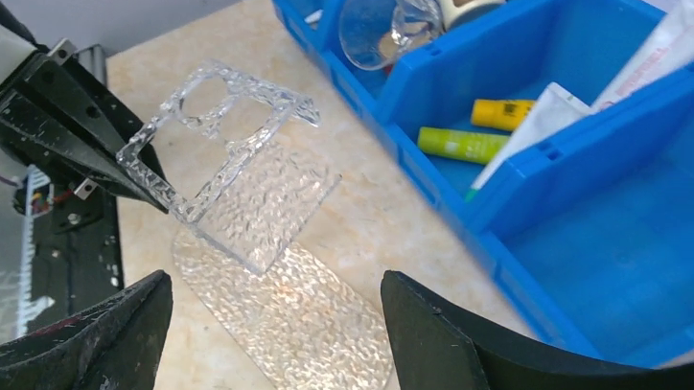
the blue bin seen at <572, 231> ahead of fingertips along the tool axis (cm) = 16.3
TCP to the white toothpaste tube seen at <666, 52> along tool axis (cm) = 24.6
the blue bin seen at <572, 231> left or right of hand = right
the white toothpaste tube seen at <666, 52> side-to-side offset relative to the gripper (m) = right 0.317
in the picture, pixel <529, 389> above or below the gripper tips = below
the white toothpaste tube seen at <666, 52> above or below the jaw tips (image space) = above
